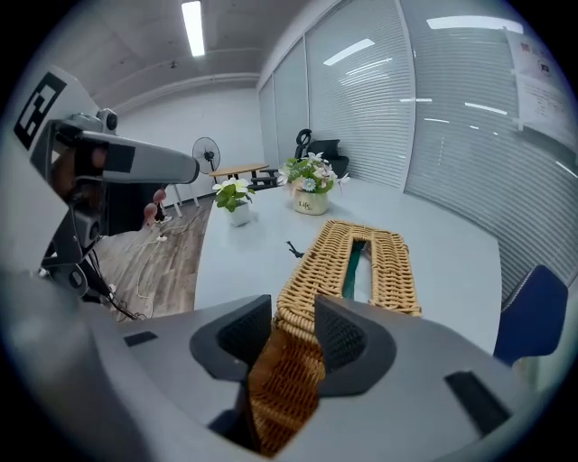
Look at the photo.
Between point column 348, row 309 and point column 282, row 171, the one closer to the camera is point column 348, row 309.
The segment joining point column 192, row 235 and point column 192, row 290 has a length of 102.2 cm.
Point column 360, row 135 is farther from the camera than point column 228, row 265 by 51.4 cm.
